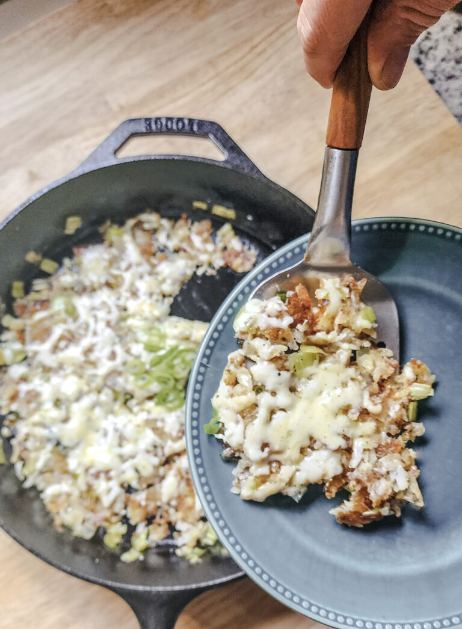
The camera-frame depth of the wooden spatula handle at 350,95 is 16.0 inches.
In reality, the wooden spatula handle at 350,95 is 0.8 inches wide.
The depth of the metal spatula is 16.9 inches.
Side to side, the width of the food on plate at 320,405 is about 4.8 inches.
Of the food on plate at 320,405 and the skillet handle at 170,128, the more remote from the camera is the skillet handle.
